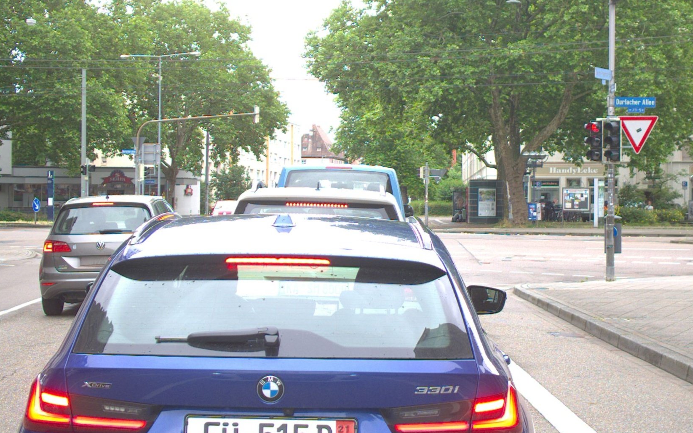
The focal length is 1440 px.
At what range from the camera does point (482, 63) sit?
6927cm

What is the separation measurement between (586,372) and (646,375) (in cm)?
54

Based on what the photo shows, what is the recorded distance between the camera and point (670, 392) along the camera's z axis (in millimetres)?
11893

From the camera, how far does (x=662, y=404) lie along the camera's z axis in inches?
439

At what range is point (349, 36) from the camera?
2839 inches

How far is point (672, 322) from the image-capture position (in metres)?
17.2

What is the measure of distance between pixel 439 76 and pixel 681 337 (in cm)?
5397

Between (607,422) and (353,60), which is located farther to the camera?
(353,60)

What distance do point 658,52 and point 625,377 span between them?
184ft

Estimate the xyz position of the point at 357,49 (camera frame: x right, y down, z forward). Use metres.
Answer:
(0.53, -8.23, 71.52)

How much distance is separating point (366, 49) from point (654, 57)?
47.5 ft

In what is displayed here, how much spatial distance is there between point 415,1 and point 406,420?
72.0 meters

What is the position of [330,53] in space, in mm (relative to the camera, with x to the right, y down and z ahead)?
(-782, -8132, 72688)

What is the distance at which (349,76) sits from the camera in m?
72.3

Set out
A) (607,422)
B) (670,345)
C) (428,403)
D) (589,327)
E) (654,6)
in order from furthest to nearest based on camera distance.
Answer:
(654,6) → (589,327) → (670,345) → (607,422) → (428,403)

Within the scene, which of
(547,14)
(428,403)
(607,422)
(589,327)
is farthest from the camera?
(547,14)

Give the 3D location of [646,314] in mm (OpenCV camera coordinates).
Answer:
(3852, 1243, 18479)

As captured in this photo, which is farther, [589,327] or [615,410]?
[589,327]

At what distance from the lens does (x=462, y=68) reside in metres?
68.5

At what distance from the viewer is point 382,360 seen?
4.46 meters

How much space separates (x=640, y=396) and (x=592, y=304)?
881cm

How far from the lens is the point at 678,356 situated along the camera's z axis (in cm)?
1359
